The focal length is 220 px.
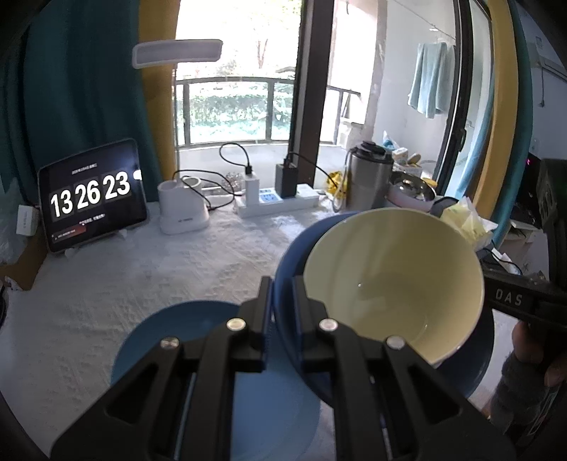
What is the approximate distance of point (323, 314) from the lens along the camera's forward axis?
86mm

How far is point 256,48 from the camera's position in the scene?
1374mm

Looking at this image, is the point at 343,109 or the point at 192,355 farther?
the point at 343,109

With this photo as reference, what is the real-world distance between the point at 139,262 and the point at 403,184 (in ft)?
1.769

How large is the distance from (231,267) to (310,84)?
1.587 ft

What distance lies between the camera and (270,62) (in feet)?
4.901

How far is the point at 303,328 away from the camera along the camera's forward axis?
0.250ft

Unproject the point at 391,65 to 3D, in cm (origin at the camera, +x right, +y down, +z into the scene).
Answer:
(117.7, -175.4, 161.9)

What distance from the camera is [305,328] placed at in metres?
0.076

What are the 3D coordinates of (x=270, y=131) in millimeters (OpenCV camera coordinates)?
(-104, -924, 1923)

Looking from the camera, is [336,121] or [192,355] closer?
[192,355]

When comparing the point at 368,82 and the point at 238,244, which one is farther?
the point at 368,82

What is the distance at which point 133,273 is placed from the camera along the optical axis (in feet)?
0.906

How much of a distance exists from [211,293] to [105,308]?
0.165 m

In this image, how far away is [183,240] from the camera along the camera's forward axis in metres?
0.357

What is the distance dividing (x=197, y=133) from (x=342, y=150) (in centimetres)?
148.7

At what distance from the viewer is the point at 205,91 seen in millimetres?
1513
